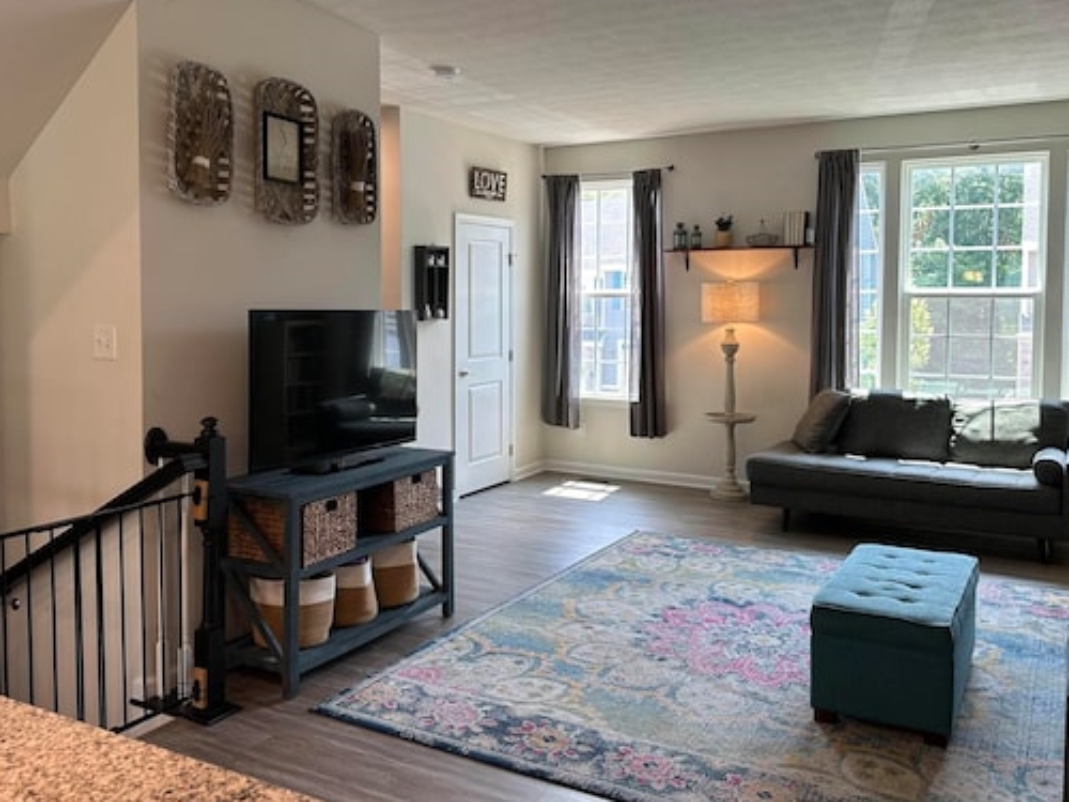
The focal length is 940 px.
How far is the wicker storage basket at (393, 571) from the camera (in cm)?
413.3
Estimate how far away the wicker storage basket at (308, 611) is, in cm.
364.7
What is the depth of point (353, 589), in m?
3.902
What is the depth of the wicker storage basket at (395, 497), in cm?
406.2
